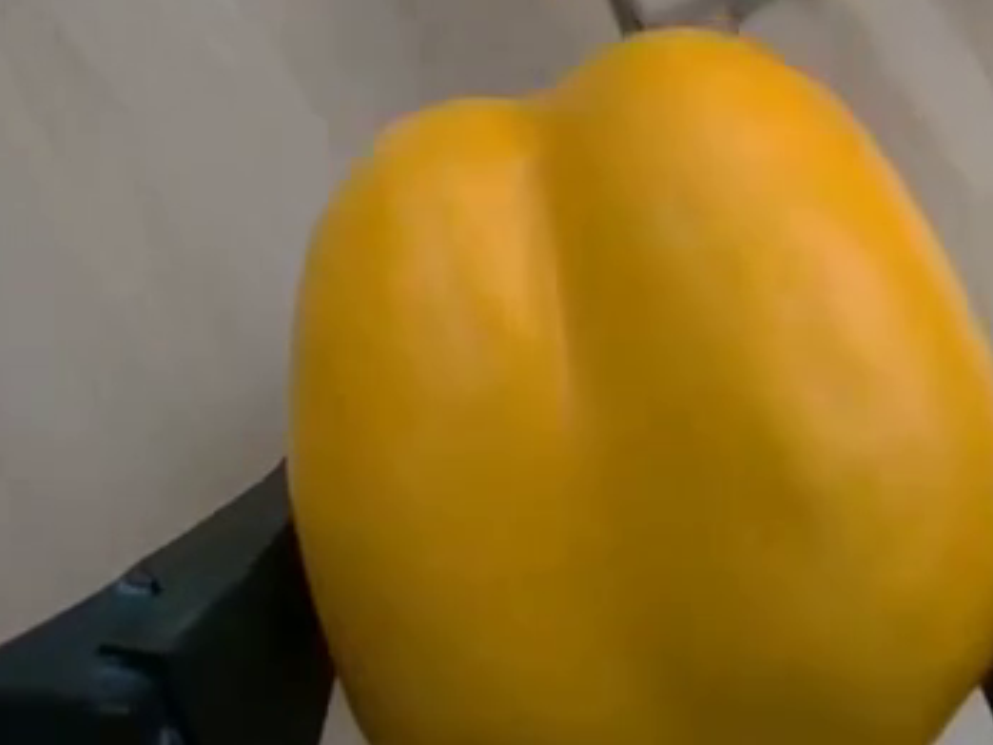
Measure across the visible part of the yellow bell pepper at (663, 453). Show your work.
Physical span ≈ 5.9 cm
Endpoints: (308, 572), (985, 346)
Span in pixels = √((985 − 308)² + (572 − 346)²) = 714 px
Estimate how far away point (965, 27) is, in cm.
14.7
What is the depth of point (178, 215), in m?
0.14
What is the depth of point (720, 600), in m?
0.07
